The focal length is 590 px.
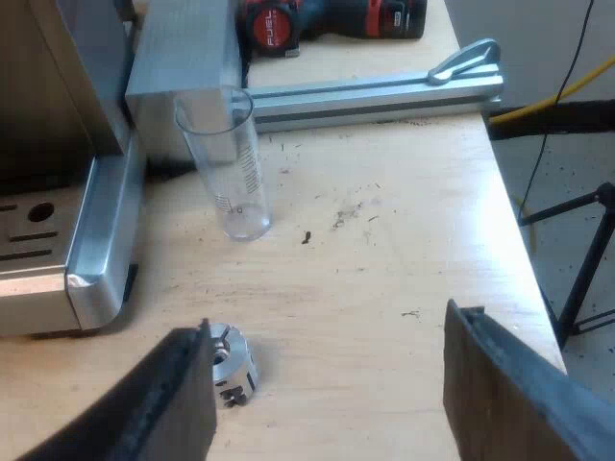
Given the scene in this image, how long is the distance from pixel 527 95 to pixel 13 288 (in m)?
1.528

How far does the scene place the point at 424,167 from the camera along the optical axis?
1.652ft

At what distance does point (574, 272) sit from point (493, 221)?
1.060 meters

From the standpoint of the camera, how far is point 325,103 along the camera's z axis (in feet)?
1.733

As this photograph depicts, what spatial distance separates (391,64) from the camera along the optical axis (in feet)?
2.000

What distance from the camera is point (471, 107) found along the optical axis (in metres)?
0.540

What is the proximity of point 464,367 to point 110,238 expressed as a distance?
0.344 m

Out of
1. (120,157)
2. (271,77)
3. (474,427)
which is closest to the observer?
(474,427)

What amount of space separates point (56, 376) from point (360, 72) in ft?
1.316

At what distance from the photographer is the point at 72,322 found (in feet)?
1.333

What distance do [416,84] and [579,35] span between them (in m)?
1.172

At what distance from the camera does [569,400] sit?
0.272 feet

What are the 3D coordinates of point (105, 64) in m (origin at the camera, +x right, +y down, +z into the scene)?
(-0.160, -0.134, 0.450)

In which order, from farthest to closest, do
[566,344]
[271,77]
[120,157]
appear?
1. [566,344]
2. [271,77]
3. [120,157]

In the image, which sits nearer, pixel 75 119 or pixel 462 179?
pixel 75 119

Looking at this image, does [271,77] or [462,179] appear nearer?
[462,179]

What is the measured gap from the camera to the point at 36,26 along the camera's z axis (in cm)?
37.9

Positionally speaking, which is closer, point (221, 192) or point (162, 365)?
point (162, 365)

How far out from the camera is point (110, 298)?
0.403 meters

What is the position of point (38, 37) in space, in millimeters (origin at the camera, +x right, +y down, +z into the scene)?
(-181, -132, 385)

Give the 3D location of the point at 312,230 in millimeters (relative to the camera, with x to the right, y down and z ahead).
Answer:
(-3, -9, 470)

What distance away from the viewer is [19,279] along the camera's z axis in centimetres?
38.9

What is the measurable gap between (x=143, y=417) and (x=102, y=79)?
41.0cm
